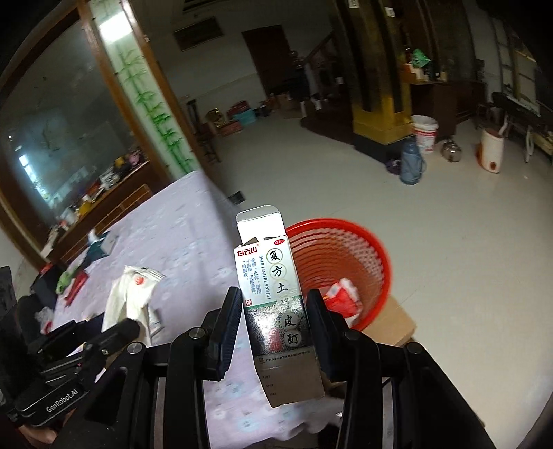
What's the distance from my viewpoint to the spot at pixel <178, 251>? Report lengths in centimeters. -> About 47.4 centimeters.
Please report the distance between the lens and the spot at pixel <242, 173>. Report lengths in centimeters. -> About 235.6 centimeters.
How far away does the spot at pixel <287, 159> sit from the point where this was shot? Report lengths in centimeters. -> About 225.1 centimeters.
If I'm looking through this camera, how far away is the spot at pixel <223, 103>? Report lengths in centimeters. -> About 378.5 centimeters.
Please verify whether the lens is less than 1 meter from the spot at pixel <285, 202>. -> No.
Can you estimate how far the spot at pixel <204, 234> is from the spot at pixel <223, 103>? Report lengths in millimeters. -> About 4473 millimeters.
